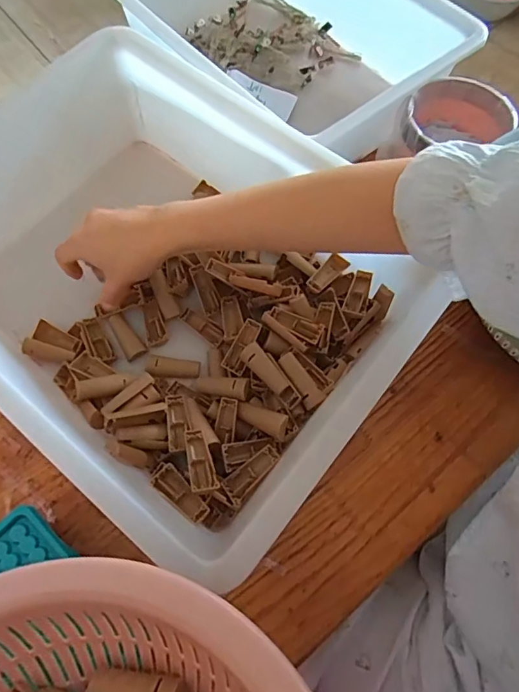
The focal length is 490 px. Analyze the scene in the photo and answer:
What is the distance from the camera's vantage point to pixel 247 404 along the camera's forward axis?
0.425m

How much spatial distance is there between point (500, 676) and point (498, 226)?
1.075 feet

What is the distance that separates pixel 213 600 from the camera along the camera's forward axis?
24.3 cm

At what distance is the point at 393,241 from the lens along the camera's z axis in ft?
1.124

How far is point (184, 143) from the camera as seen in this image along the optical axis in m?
0.505

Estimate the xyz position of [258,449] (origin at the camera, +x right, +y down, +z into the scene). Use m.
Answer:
(-0.001, 0.084, 0.415)

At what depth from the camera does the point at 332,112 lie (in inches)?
23.69

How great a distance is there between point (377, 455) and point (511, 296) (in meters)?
0.214

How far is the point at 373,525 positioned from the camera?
0.429m

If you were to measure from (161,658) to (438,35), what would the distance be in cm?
64.1

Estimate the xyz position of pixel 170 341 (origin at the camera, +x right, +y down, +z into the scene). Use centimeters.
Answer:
(-8.6, -0.7, 47.2)

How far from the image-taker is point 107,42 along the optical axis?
1.454 feet

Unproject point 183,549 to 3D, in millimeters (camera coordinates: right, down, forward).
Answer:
(-45, 119, 301)

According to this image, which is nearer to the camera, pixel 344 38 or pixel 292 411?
pixel 292 411

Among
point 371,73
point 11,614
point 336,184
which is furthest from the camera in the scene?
point 371,73

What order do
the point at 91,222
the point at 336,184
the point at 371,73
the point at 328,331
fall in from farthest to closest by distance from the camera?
the point at 371,73, the point at 328,331, the point at 91,222, the point at 336,184

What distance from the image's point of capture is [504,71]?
1.402 m

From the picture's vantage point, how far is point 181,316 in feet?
1.553

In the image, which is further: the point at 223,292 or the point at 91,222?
the point at 223,292

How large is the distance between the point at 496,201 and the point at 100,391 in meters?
0.333

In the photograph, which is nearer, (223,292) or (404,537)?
(404,537)

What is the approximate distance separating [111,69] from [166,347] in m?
0.285

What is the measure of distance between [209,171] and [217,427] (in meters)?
0.271
